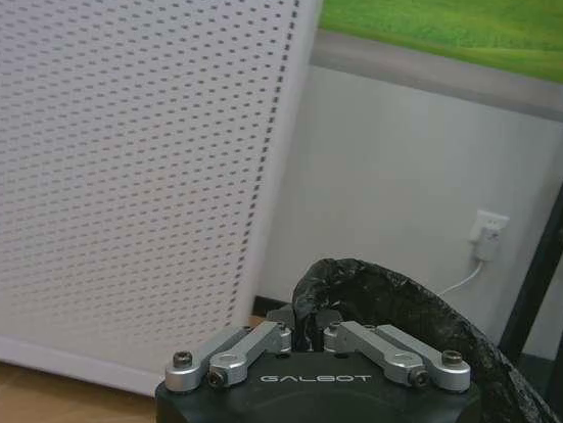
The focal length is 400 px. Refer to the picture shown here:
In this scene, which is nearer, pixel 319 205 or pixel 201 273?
pixel 201 273

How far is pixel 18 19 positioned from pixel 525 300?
3.737 feet

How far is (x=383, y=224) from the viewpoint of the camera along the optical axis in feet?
3.504

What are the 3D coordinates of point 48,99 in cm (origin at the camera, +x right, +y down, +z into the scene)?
(-33.0, -15.8, 57.2)

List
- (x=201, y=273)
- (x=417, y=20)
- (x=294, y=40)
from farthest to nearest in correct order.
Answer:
(x=417, y=20)
(x=201, y=273)
(x=294, y=40)

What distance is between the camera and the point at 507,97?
3.239 ft

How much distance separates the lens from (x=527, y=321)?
3.168 feet

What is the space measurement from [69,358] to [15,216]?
24.4 cm

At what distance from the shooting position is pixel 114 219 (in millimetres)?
601

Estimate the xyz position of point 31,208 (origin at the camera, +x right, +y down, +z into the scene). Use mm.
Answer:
(-379, -4, 606)

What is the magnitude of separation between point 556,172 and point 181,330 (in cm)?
98.0

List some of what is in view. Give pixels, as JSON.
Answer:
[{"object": "trash bin", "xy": [485, 369]}]

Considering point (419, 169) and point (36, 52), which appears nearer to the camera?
point (36, 52)

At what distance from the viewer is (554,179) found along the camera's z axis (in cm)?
101.8

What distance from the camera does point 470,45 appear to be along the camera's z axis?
3.184 feet

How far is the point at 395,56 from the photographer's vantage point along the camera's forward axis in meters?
0.986

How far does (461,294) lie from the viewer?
1092mm

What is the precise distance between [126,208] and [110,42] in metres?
0.231
